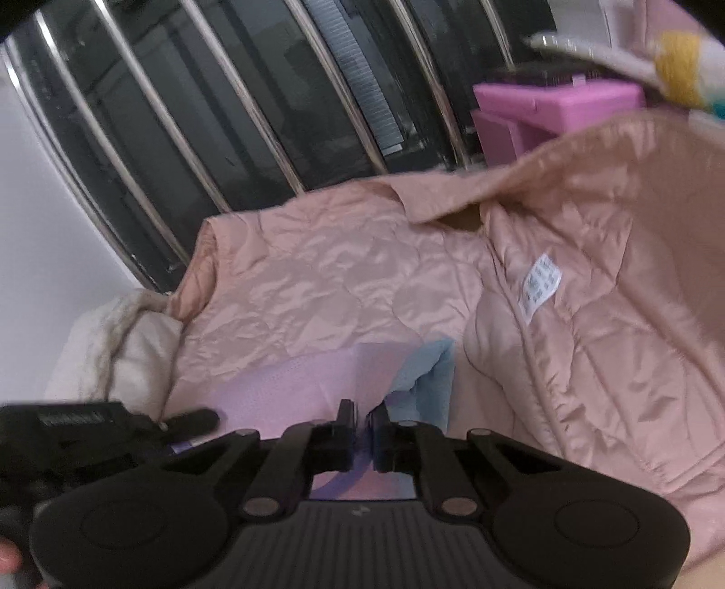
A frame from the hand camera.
> Give the 3D distance separating the magenta box at [558, 108] and the pink quilted jacket at [345, 276].
Roughly 34.2 centimetres.
> Need to know the nearer one: the magenta box at [558, 108] or the pink quilted jacket at [345, 276].
the magenta box
> Is it the spot at pixel [183, 174] or the spot at pixel [629, 448] that's farther from the camera?
I'd go with the spot at pixel [183, 174].
> Which one's nearer, the spot at pixel [297, 214] or the spot at pixel [592, 434]?
The nearer one is the spot at pixel [592, 434].
